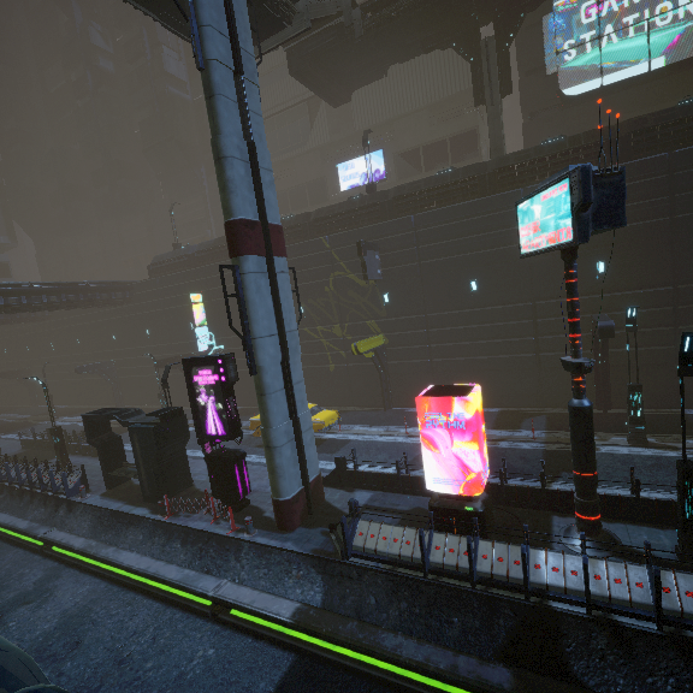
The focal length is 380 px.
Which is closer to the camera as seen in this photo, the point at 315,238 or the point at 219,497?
the point at 219,497

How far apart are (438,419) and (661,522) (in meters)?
12.0

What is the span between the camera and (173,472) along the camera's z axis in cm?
1696

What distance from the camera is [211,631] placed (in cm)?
1057

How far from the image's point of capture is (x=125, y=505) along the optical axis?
54.6 ft

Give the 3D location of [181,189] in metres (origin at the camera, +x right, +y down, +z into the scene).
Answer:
(-21.74, -20.65, 51.03)

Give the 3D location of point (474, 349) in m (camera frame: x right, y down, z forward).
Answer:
(7.52, 0.17, 22.52)

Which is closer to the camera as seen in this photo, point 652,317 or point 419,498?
point 419,498

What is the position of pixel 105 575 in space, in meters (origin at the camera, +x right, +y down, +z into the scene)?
(-8.48, 8.05, 13.54)

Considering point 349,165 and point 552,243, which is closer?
point 552,243

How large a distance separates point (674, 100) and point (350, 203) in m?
21.8

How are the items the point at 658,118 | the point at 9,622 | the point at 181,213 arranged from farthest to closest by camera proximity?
the point at 181,213
the point at 658,118
the point at 9,622

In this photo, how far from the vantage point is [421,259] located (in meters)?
23.2

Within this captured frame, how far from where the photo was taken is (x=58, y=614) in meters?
12.1

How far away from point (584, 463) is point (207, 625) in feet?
36.8

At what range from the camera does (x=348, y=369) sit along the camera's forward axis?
1067 inches

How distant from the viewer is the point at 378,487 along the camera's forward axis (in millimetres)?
14737

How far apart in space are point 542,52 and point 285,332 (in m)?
29.7

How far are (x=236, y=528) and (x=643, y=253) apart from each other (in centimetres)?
2158

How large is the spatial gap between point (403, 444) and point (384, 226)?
43.4 ft

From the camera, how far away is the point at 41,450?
2756cm

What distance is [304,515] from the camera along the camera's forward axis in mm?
13266

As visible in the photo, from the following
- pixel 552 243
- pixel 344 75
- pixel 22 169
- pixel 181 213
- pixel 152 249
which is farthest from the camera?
pixel 22 169
